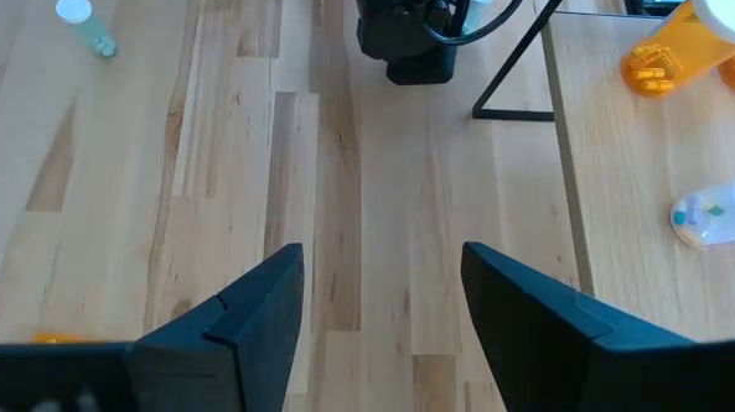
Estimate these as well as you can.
If the image were cropped to keep only x < width / 2, would the bottle at pixel <694, 41> be cut out? Answer: yes
If the bottle at pixel <694, 41> rolls and bumps the white cap at pixel <74, 8>, does the white cap at pixel <74, 8> get pushed left or right as the camera sees it? Answer: left
To back off from the white cap at pixel <74, 8>, should the gripper head left or right in the camera's view? Answer: right
Compared with the bottle at pixel <694, 41>, does the white cap at pixel <74, 8> need the focus ring turned more toward minimum focus? Answer: no
